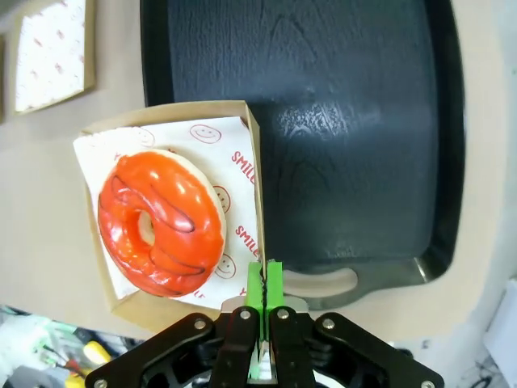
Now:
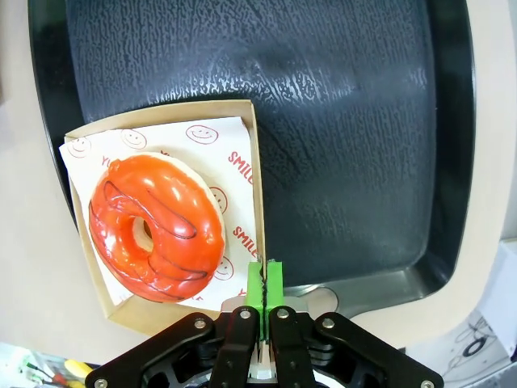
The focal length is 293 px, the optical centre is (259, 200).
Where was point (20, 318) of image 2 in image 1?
[62, 287]
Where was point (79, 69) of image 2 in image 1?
[177, 75]
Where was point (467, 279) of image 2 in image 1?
[466, 278]
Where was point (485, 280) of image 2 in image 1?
[483, 281]
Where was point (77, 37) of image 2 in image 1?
[178, 50]
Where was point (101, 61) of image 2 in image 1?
[196, 72]
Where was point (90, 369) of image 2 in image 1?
[109, 356]
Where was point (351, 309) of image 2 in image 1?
[368, 286]
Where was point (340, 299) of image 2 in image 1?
[359, 276]
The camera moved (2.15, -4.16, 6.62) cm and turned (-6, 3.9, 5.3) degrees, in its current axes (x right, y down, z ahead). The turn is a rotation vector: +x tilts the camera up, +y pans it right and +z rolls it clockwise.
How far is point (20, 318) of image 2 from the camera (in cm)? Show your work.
Same point in image 1: (62, 287)
Lens distortion: too large to triangulate
Depth by eye ≈ 28.4 cm
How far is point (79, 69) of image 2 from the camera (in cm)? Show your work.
Same point in image 1: (177, 75)
Lens distortion: too large to triangulate
Depth by eye ≈ 16.4 cm
